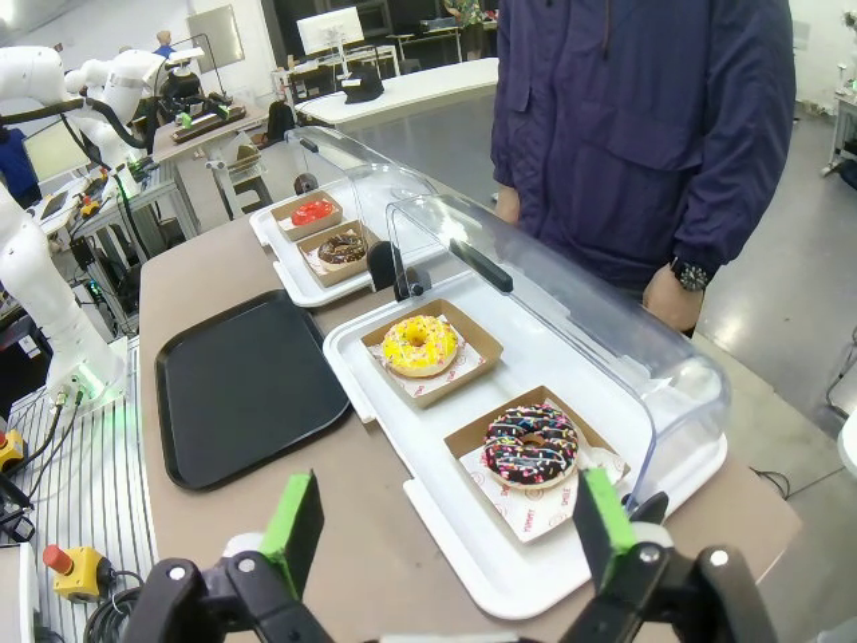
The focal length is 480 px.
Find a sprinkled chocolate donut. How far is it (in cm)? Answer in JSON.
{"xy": [530, 442], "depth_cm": 44.8}
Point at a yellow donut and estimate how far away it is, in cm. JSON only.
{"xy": [421, 344], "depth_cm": 60.9}
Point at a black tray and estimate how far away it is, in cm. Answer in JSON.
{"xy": [248, 387], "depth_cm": 63.2}
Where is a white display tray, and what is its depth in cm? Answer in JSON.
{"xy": [513, 579], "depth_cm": 38.2}
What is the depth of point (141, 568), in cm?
57.9
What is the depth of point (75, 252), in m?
1.926
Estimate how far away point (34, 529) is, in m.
0.638
